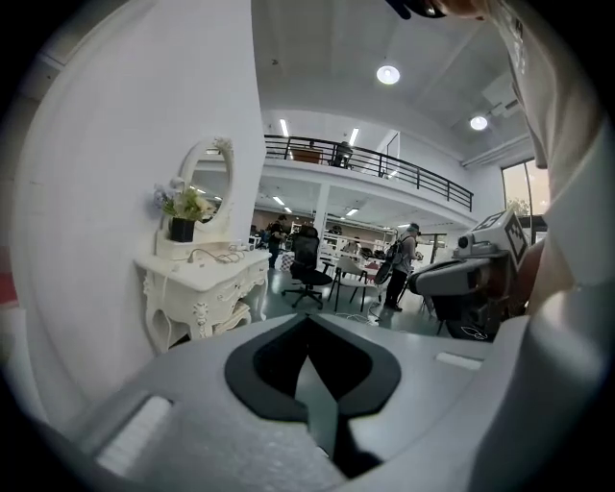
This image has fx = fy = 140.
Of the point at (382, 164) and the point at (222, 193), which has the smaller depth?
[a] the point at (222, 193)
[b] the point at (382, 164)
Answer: a
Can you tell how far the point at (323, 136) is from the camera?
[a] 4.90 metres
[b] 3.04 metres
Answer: a
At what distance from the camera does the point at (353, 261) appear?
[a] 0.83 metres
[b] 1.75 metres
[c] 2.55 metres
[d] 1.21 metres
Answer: c
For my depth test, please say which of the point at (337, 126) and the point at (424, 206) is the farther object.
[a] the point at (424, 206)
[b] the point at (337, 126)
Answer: b
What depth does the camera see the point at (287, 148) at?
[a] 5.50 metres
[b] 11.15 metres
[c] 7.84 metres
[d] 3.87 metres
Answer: d
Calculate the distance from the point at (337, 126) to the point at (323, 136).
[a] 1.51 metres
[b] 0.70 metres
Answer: b
